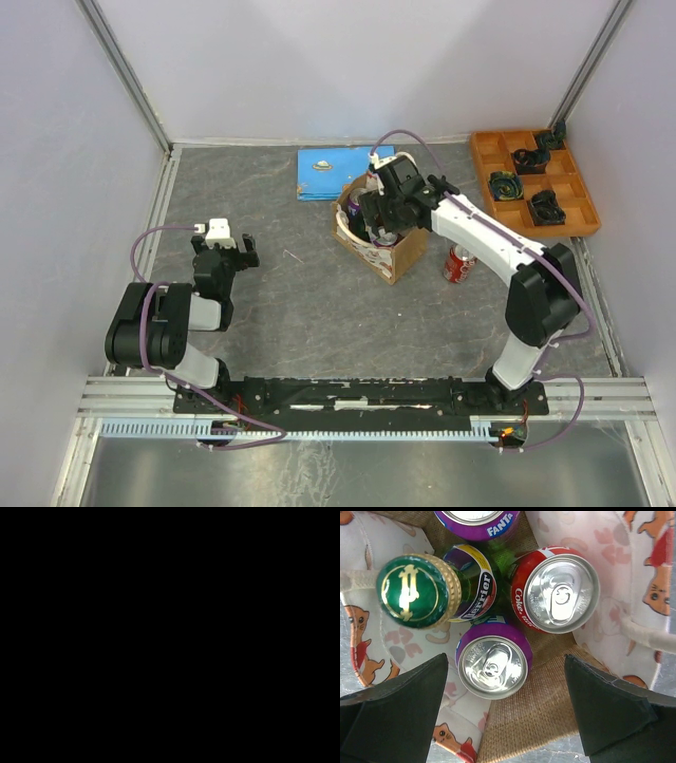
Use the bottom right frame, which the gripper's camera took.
How much further along its pointing direction must the tool tip go to reach the level of the Coke can at column 563, row 595 (centimetres)?
2.7 centimetres
How big is the sideways gap from the hand to the cream handle at column 636, row 633, and which way (centimetres)?
8.0 centimetres to the right
Euclidean distance, fingertips → the purple can at column 492, row 667 (centimetres)?
1.1 centimetres
Sideways move to line up with the Coke can at column 563, row 595, please. Measure in centimetres.
3.9 centimetres to the right
